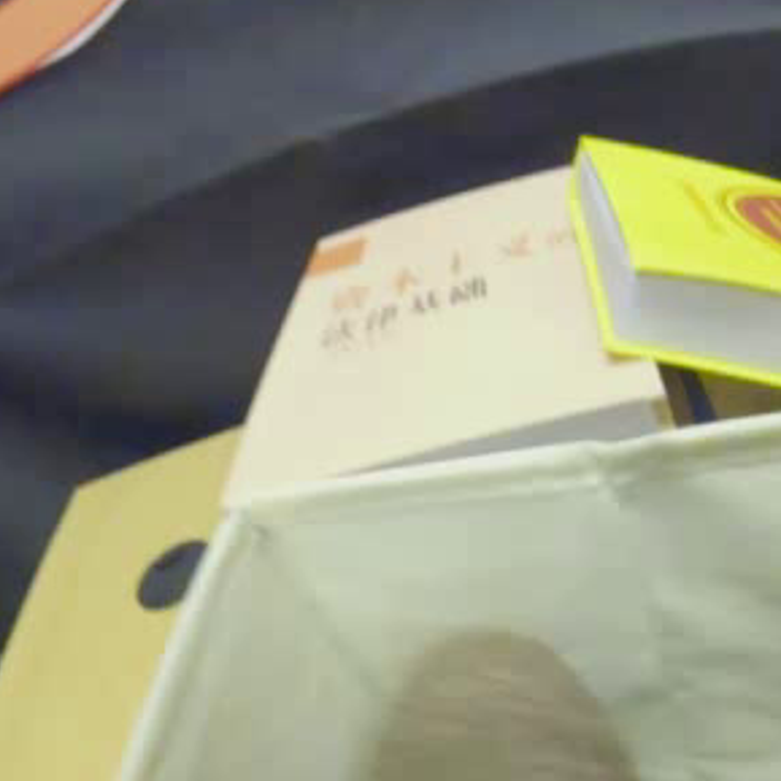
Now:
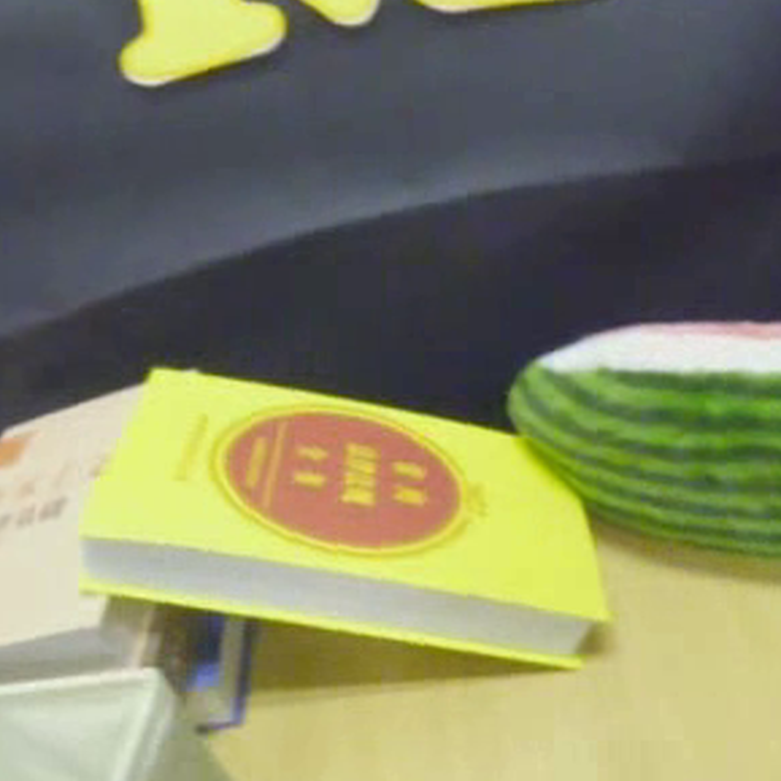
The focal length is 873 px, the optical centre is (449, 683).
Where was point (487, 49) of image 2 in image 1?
out of view
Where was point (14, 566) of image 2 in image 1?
[455, 346]
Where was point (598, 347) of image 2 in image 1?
out of view
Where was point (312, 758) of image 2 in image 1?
out of view
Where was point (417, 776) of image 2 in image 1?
out of view
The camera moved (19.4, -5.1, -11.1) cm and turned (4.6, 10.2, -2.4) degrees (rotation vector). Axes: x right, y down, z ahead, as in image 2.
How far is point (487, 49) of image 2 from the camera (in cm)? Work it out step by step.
Same point in image 1: out of view, so can't triangulate
Estimated depth ≈ 43.8 cm
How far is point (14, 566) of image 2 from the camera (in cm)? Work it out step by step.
Same point in image 1: (455, 346)
Lens distortion: too large to triangulate
Estimated depth ≈ 44.0 cm
